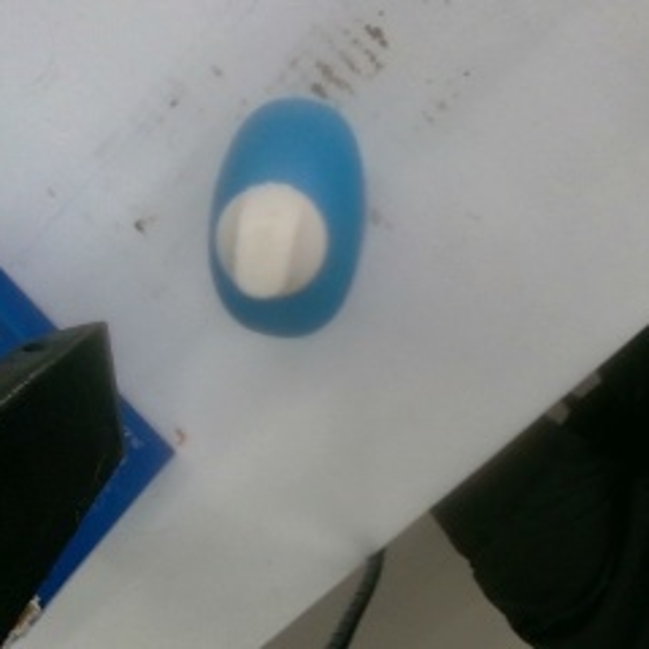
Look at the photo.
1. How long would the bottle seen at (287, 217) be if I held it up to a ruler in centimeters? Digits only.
8.3
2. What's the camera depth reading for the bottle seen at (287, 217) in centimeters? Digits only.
16.9
